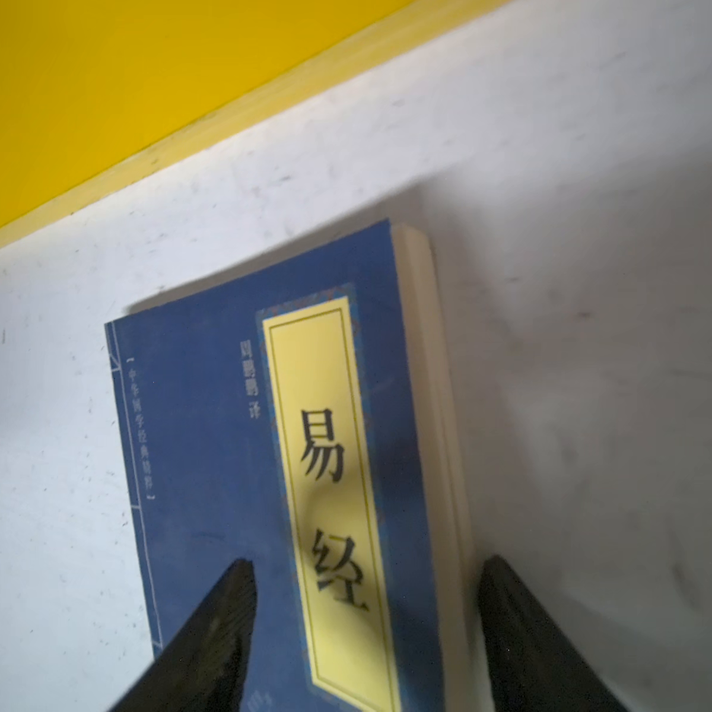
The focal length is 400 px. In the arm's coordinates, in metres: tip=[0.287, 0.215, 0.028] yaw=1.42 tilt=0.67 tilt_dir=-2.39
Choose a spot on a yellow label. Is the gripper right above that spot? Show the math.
Yellow label: at (314, 379)
Spot straight below the gripper: (366, 577)
Offset right in the picture ≈ -0.015 m
Offset up in the picture ≈ 0.042 m
Picture right, in the arm's axes = (cos(yaw), sin(yaw)) = (cos(1.42), sin(1.42)) = (0.150, 0.989)
Picture up, in the arm's axes = (-sin(yaw), cos(yaw)) = (-0.989, 0.150)
Move = offset right × picture right + offset up × picture up = -0.015 × (0.150, 0.989) + 0.042 × (-0.989, 0.150) = (-0.044, -0.009) m
Target = tip + move = (0.287, 0.215) + (-0.044, -0.009) = (0.243, 0.206) m
Length of the move = √((-0.044)² + (-0.009)²) = 0.045 m
Lined up (within 0.02 m)? 0.045 ≥ 0.02, so no
